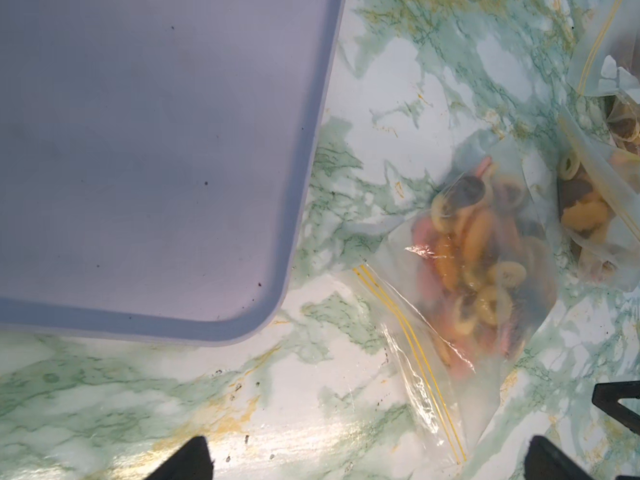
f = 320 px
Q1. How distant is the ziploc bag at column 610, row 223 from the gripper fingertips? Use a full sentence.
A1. From the end effector fingertips to the ziploc bag at column 610, row 223 it is 350 mm.

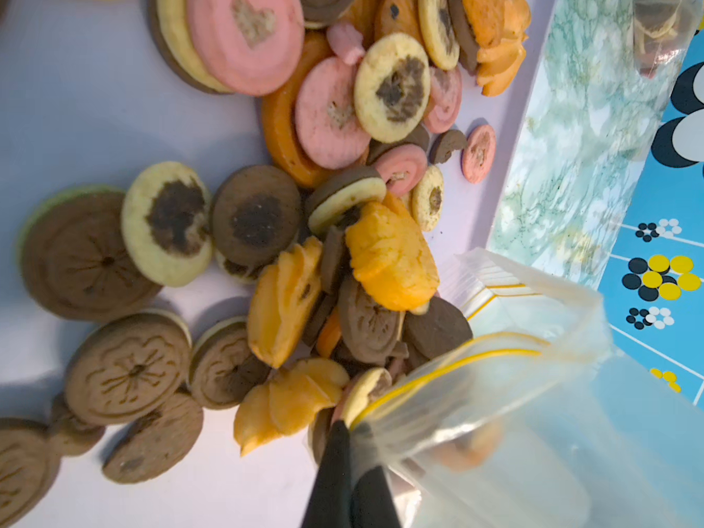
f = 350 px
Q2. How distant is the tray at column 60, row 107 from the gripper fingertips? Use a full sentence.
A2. From the end effector fingertips to the tray at column 60, row 107 it is 104 mm.

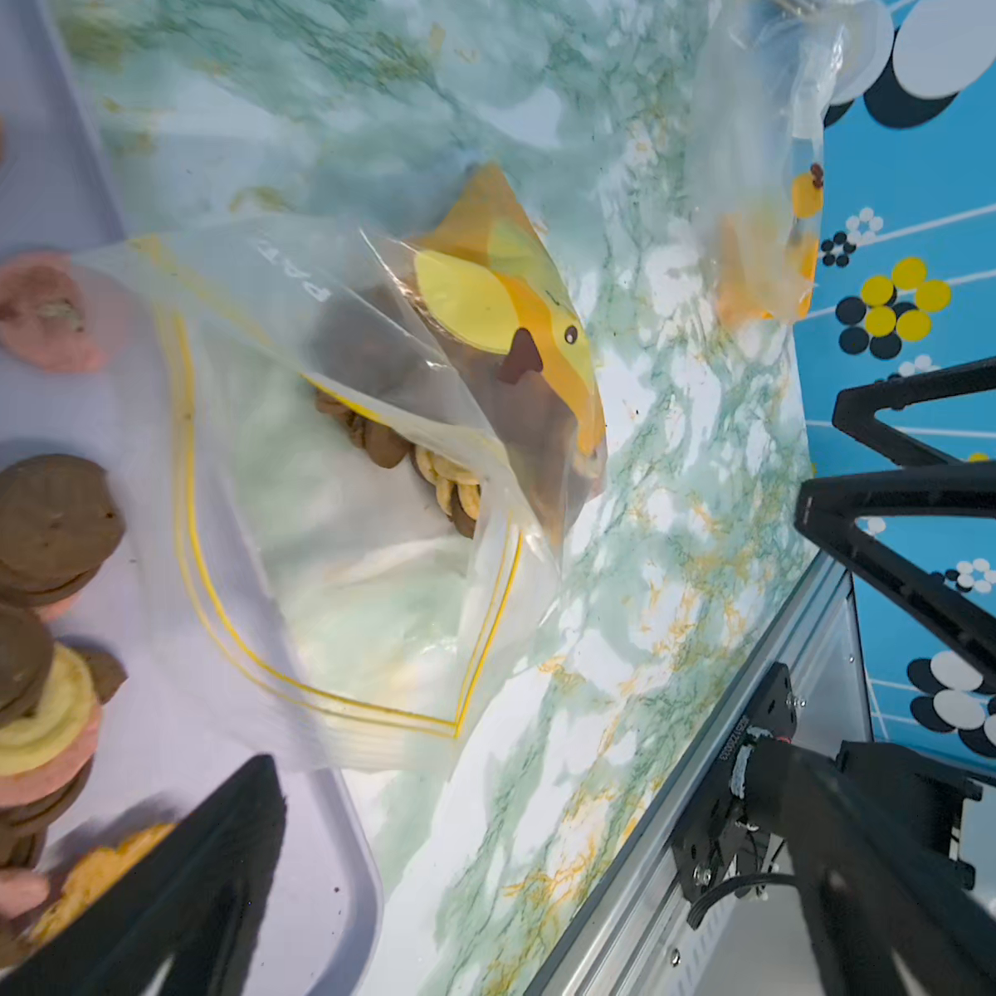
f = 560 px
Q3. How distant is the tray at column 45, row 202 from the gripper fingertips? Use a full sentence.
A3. From the end effector fingertips to the tray at column 45, row 202 it is 188 mm.

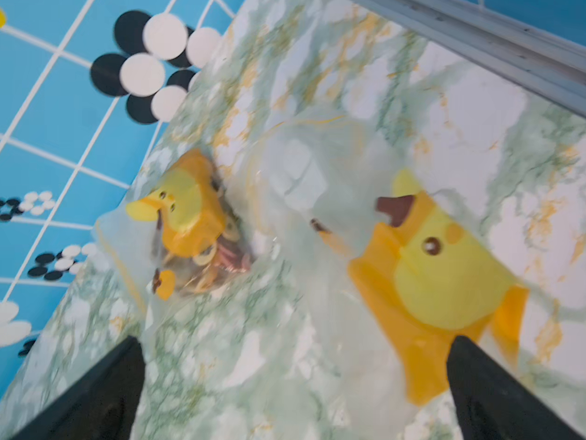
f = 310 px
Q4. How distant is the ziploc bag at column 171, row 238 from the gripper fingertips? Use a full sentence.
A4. From the end effector fingertips to the ziploc bag at column 171, row 238 it is 260 mm.

